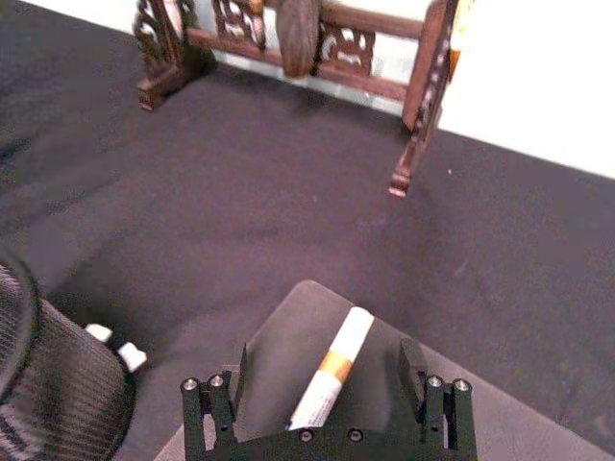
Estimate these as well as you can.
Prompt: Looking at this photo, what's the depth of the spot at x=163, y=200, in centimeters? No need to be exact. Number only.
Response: 29

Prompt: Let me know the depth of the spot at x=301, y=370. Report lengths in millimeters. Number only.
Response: 208

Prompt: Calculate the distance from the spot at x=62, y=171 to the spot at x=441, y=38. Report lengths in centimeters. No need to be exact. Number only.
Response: 30

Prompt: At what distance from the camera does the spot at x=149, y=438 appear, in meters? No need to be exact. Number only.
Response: 0.19

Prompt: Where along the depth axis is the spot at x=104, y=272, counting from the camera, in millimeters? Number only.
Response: 250

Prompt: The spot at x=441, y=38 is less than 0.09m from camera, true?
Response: No.

